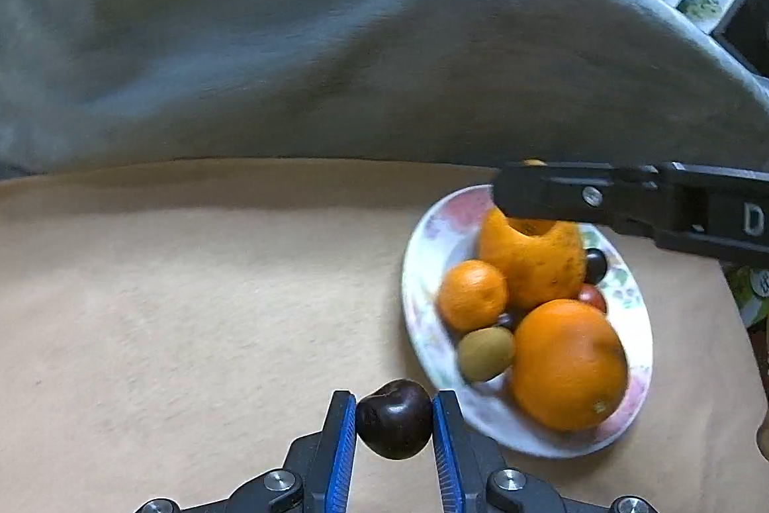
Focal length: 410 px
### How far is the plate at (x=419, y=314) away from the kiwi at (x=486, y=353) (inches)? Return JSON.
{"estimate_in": 1.5}

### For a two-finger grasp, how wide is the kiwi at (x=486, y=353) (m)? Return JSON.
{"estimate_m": 0.029}

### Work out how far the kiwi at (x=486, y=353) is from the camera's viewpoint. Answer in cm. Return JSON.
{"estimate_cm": 19.3}

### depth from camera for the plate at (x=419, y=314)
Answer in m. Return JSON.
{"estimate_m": 0.204}

